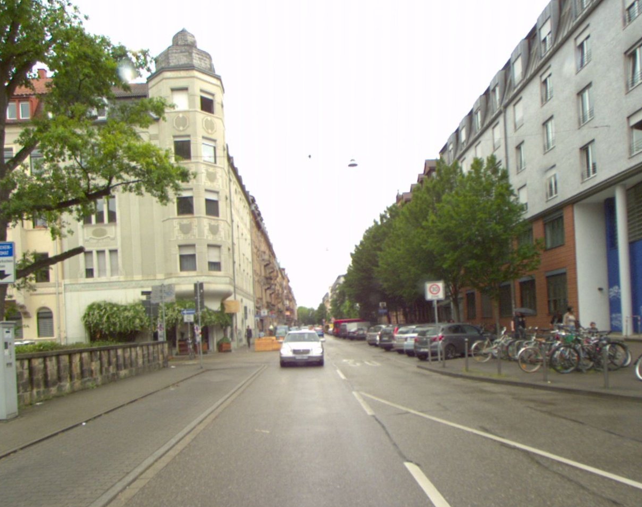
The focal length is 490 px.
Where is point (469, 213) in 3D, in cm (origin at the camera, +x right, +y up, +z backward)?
(768, 195, -2621)

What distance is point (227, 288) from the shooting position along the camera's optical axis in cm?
3267

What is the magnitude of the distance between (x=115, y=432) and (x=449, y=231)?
892 inches

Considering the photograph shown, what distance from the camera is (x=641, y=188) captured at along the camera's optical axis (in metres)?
22.8

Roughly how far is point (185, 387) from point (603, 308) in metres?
22.1

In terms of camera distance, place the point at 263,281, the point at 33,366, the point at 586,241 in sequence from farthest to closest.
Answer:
the point at 263,281 → the point at 586,241 → the point at 33,366

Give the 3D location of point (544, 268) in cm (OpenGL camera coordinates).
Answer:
(1308, -102, -2921)

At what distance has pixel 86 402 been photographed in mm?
10871

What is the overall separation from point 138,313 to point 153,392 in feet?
64.2

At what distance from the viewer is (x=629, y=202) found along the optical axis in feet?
78.0

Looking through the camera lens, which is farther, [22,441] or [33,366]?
[33,366]

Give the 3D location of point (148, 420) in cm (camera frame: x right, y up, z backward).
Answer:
(-326, -313, -865)

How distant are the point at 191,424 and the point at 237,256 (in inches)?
1381

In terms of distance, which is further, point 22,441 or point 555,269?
point 555,269

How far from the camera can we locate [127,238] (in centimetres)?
3251

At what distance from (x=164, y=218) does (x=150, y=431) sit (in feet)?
87.5

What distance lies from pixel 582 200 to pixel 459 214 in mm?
5880

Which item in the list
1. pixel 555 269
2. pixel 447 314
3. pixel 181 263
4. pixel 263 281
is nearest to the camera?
pixel 555 269

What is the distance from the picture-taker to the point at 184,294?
103ft

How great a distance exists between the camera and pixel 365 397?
36.7 ft

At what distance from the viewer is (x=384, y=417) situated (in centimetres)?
856

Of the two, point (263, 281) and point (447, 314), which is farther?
point (263, 281)

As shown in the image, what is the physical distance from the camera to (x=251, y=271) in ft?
173
